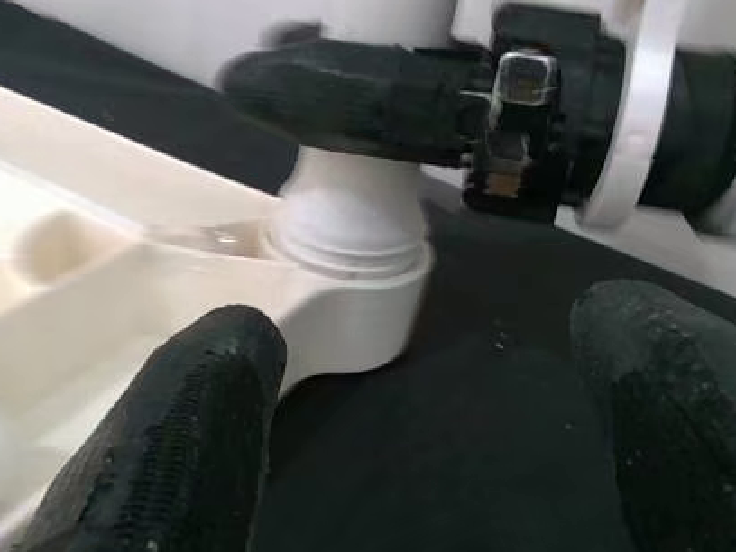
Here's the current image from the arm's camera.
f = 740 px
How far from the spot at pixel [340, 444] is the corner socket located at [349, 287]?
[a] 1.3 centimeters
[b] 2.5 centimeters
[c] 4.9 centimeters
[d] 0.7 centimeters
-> c
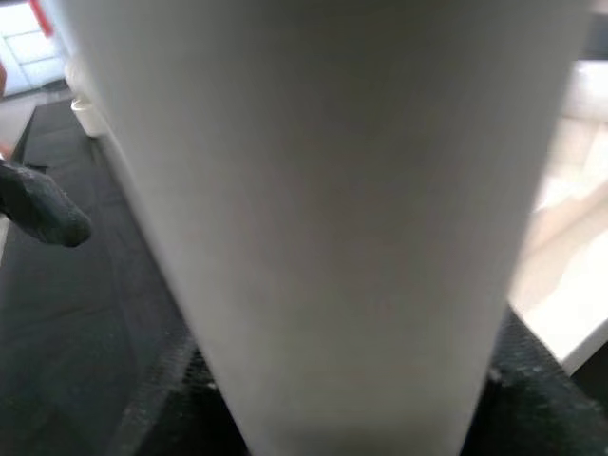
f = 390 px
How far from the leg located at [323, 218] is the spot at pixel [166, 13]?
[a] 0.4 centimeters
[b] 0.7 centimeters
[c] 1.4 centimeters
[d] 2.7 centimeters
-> d
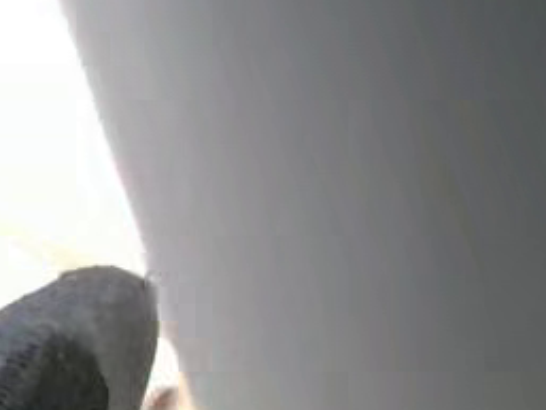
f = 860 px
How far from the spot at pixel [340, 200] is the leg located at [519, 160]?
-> 1.0 centimeters.
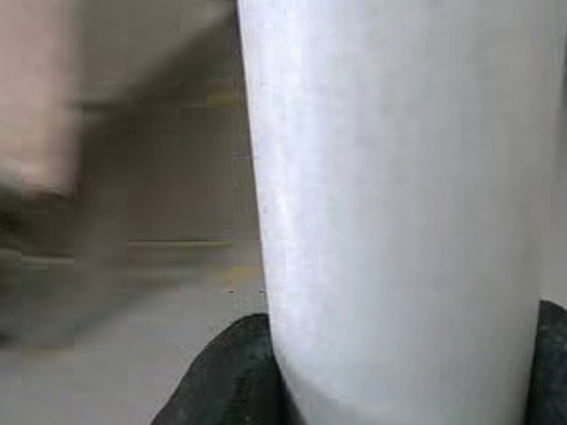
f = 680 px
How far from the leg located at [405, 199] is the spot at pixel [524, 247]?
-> 1.5 centimeters.
